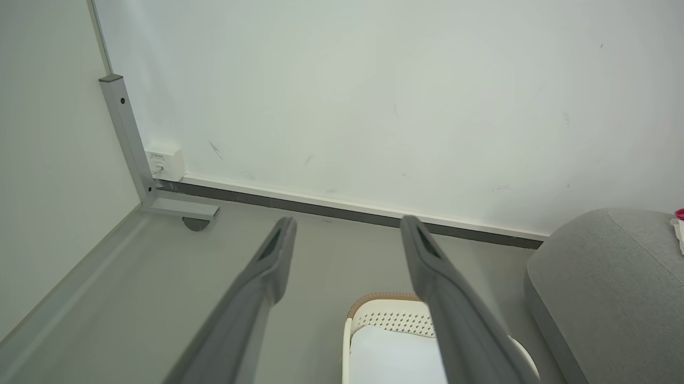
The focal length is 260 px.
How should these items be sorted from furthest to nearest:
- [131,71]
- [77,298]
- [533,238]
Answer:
[533,238], [131,71], [77,298]

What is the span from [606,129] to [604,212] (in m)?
0.269

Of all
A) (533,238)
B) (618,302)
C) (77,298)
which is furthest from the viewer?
(533,238)

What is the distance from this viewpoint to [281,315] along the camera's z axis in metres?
0.564

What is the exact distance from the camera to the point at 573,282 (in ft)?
1.675

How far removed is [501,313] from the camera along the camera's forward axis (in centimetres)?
65.3

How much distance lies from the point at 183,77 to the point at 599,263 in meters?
0.978

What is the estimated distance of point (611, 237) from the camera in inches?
18.61

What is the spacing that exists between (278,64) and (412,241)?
63.2cm

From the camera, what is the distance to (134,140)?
566 millimetres

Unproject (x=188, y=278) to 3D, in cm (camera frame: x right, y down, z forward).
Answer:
(-35.8, 17.5, 59.8)

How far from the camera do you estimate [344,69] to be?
1.955 feet

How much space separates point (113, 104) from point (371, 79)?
54.1 centimetres

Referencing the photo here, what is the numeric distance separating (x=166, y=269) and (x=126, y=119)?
343 mm

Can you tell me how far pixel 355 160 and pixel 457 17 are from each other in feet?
1.277

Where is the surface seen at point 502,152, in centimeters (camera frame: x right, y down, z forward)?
(42.7, -13.5, 69.3)

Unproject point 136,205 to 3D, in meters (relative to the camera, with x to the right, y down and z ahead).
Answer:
(-0.510, 0.005, 0.632)

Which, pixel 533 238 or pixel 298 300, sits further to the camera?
pixel 533 238

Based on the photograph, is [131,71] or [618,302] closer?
[618,302]

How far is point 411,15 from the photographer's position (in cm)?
52.9

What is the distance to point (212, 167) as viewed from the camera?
769 mm

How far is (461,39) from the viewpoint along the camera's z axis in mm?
548
